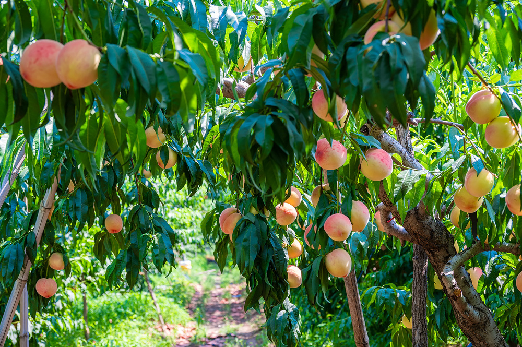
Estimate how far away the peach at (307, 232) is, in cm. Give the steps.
Edge pixels: (308, 225), (314, 248)
True size ≈ 6.7 cm
Size in the image = √((314 - 308)² + (248 - 225)²) = 24 px
Focal length ≈ 420 px
Depth = focal length · true size / size in the image = 420 · 6.7 / 24 = 117.2 cm
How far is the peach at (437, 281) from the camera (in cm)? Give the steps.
Edge pixels: (435, 272), (442, 289)
True size ≈ 7.7 cm
Size in the image = √((442 - 435)² + (289 - 272)²) = 18 px
Depth = focal length · true size / size in the image = 420 · 7.7 / 18 = 179.7 cm
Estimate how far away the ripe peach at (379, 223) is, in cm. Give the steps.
Edge pixels: (377, 211), (382, 231)
True size ≈ 8.6 cm
Size in the image = √((382 - 377)² + (231 - 211)²) = 21 px
Depth = focal length · true size / size in the image = 420 · 8.6 / 21 = 172.0 cm
